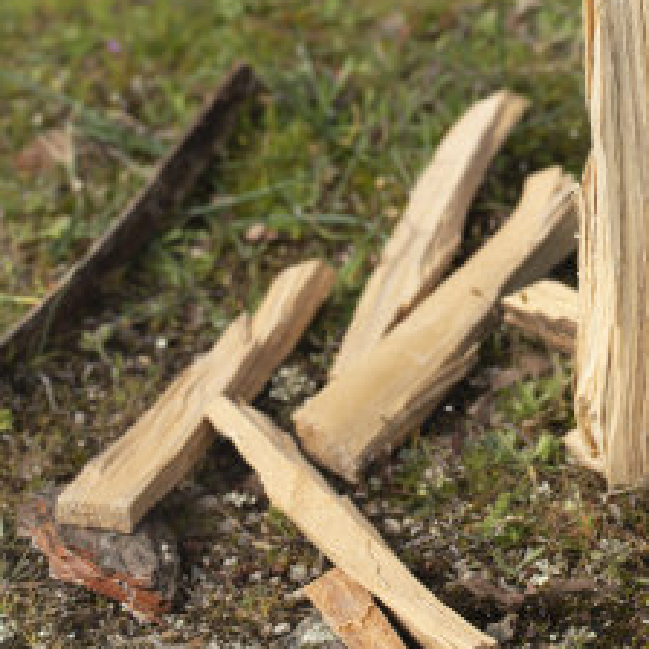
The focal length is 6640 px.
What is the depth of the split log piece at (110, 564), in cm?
209.4
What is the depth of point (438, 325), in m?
2.159
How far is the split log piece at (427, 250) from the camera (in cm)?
221.7
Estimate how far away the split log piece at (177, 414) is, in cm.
214.0
